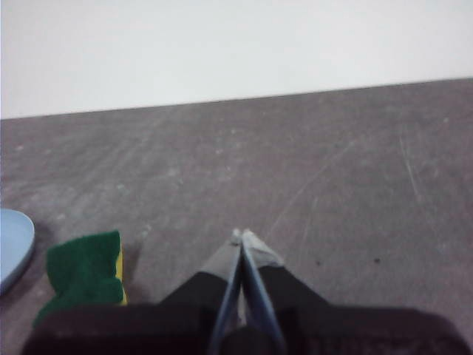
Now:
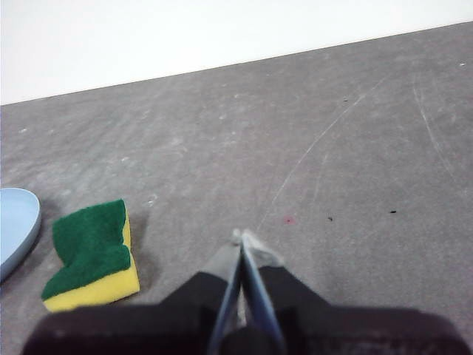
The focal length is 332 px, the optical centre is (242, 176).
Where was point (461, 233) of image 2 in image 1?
[439, 287]
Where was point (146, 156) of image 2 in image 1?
[142, 185]
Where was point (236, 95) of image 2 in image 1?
[232, 131]
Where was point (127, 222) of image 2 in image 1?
[121, 254]
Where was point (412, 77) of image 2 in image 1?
[399, 128]
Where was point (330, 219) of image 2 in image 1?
[318, 263]
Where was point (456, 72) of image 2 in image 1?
[440, 127]
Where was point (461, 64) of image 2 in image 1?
[445, 120]
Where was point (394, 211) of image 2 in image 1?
[377, 260]
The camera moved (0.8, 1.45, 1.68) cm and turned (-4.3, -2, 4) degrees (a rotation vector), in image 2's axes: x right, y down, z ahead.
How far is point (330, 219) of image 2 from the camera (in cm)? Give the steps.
Match in image 1: (318, 263)
Lens distortion: small
Corrected for the turn = (318, 263) rotated by (4.3, 2, -4) degrees = (334, 232)
Parallax in y = 232 - 219 = 13 px
Pixels from centre = 232 - 176 = 56 px
Depth = (focal length * move down - pixels from centre * move ahead) / parallax = (332 * 1.45 - 56 * 1.68) / 13 = (481.4 - 94.08) / 13 = 387.32 / 13 = 29.8 cm
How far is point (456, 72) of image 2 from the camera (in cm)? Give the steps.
Match in image 1: (440, 127)
Lens distortion: small
Corrected for the turn = (440, 127) rotated by (4.3, 2, -4) degrees = (454, 85)
Parallax in y = 85 - 72 = 13 px
Pixels from centre = 85 - 176 = -91 px
Depth = (focal length * move down - pixels from centre * move ahead) / parallax = (332 * 1.45 - (-91) * 1.68) / 13 = (481.4 - (-152.88)) / 13 = 634.28 / 13 = 48.8 cm
